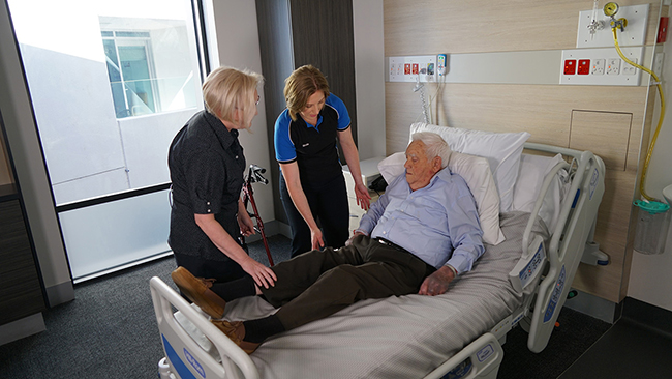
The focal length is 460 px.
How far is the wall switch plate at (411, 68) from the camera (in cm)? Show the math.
Opposite edges: (386, 71), (435, 69)
Real size ≈ 34.9 cm
Size in the image = √((435 - 386)² + (71 - 69)²) = 49 px
Distance from the camera = focal length × real size / size in the image = 460 × 34.9 / 49 = 327.6 cm
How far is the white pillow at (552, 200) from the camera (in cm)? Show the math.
Opposite edges: (560, 154), (544, 224)
Real size ≈ 36.2 cm
Size in the image = √((560 - 544)² + (224 - 154)²) = 72 px
Distance from the camera = focal length × real size / size in the image = 460 × 36.2 / 72 = 231.3 cm
